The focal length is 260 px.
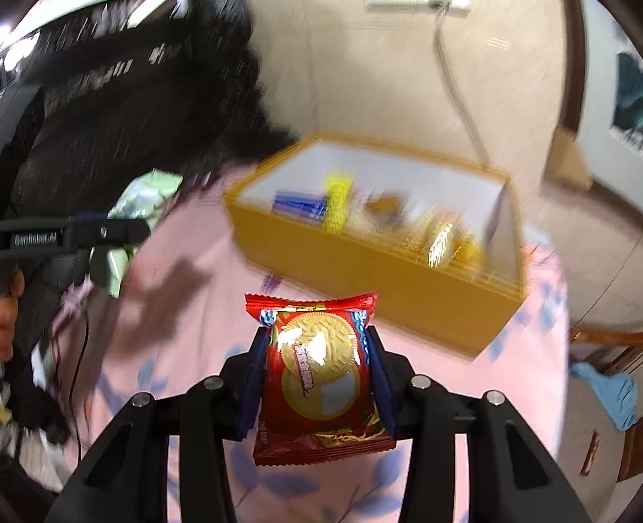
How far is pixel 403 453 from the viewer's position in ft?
0.590

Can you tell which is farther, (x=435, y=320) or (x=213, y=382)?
(x=435, y=320)

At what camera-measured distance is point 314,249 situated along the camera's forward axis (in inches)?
9.81

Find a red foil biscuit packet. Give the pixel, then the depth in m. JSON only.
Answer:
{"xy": [321, 379], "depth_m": 0.094}

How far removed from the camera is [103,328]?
28.5 centimetres

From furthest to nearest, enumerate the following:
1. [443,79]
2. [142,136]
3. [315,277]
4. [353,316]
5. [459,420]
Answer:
[142,136] → [443,79] → [315,277] → [353,316] → [459,420]

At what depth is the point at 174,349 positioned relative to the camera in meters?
0.272

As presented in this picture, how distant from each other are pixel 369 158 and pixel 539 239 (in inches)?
14.14

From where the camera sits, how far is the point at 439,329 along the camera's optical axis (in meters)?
0.235

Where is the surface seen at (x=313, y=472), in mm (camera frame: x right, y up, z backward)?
(-6, -188, -175)

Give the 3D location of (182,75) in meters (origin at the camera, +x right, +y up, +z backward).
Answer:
(-0.281, 0.383, -0.370)

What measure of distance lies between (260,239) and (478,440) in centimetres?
27.5

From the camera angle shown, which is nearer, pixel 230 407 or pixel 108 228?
pixel 230 407

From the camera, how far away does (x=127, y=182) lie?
362 millimetres

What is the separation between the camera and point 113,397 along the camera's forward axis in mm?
215

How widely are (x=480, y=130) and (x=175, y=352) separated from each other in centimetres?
57.6

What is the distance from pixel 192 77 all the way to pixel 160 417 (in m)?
0.592

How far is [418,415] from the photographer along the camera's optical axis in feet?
0.209
